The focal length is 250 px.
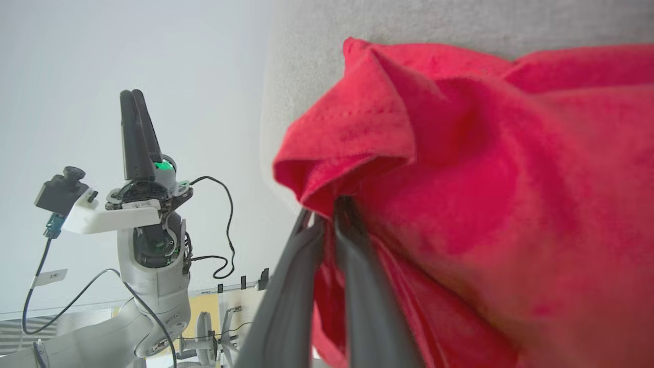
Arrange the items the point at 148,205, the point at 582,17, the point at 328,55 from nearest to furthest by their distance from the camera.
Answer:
the point at 582,17, the point at 148,205, the point at 328,55

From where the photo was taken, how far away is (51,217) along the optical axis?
0.233 metres

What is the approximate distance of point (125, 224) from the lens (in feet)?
0.766

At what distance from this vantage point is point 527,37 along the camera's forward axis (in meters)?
0.117

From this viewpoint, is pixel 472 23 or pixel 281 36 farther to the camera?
pixel 281 36

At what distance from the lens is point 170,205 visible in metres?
0.272

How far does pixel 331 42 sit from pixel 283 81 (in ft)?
0.524

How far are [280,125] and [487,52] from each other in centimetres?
32.9

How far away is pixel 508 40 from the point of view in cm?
12.4

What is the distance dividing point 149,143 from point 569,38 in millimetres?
319

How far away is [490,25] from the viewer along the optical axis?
13.3cm

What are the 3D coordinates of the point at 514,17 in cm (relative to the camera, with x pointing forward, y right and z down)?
(12.2, 9.6, -8.3)

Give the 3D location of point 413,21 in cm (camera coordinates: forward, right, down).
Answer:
(18.0, 6.4, -11.7)

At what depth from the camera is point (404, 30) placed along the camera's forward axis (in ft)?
0.611

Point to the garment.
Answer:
[485, 169]

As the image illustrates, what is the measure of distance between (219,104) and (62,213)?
463mm

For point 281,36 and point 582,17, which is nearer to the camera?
point 582,17

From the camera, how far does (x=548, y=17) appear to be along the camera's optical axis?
109 mm
